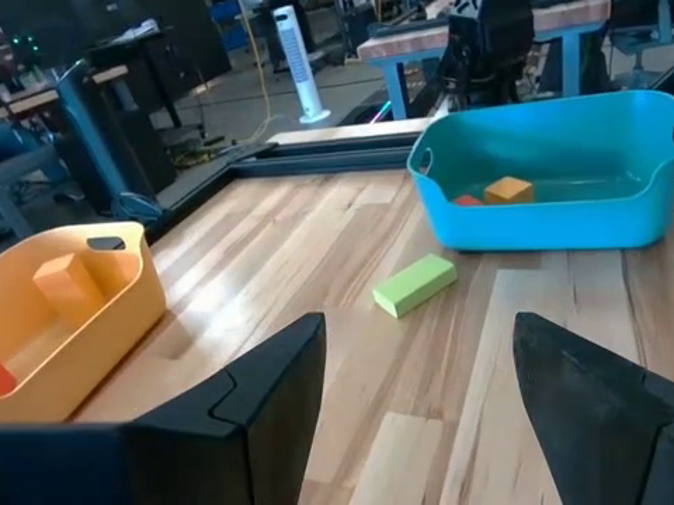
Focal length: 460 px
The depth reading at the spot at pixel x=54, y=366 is 33 centimeters.
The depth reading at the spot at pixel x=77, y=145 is 308 centimeters.
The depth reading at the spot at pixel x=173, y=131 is 416 centimeters.
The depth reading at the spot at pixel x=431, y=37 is 144 centimeters.
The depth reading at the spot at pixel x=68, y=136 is 306 centimeters.
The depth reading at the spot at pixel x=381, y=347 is 31 centimeters.
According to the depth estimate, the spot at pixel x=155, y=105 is 391 centimeters from the camera.
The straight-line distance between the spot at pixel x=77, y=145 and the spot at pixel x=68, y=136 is 7 centimeters.
